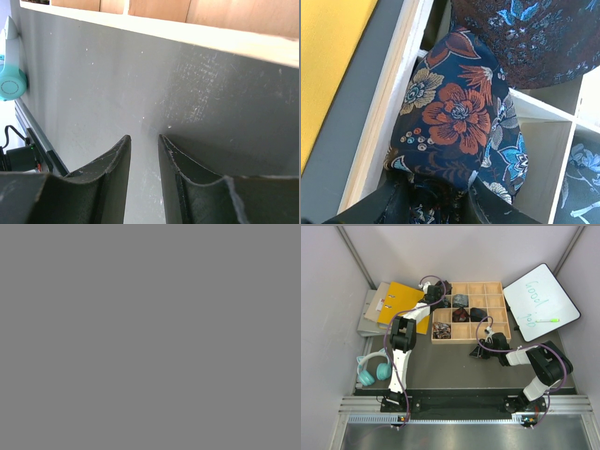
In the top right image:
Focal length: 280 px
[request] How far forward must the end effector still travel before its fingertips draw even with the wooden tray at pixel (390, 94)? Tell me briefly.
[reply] About 0.013 meters along the axis.
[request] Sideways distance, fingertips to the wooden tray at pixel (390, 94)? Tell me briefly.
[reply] 0.020 meters left or so.
